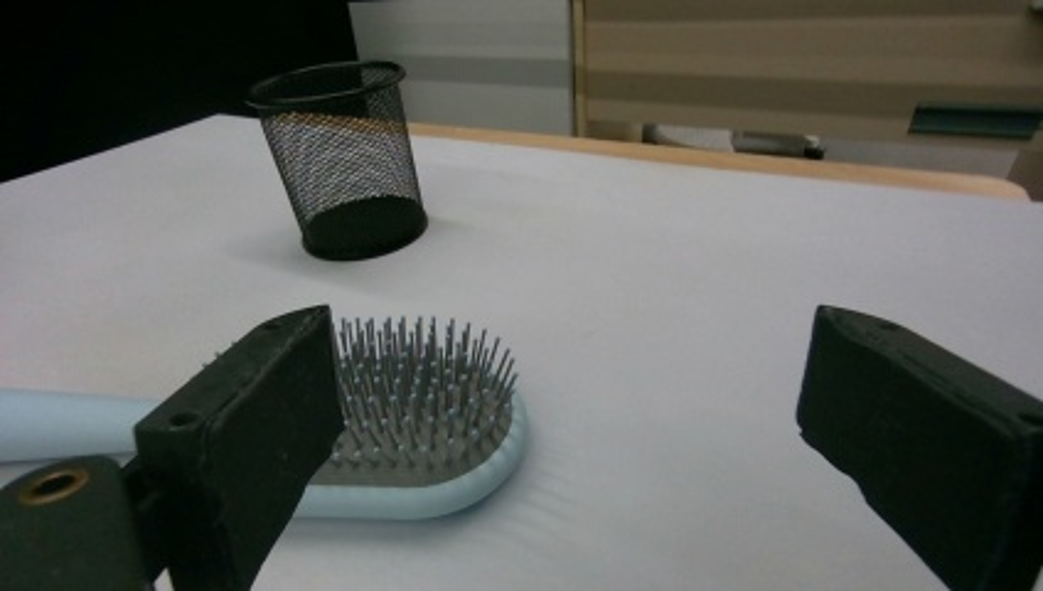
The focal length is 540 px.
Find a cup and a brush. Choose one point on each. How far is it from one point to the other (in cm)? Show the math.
Cup: at (335, 161), depth ≈ 29.3 cm
Brush: at (421, 419), depth ≈ 18.1 cm
Offset in the image plane ≈ 13.4 cm
Depth offset = 29.3 - 18.1 = 11.2 cm
Distance = sqrt(offset in the image plane^2 + depth offset^2) = sqrt(13.4^2 + 11.2^2) = 17.5 cm
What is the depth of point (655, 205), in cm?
35.6
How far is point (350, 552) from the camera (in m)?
0.167
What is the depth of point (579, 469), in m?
0.186
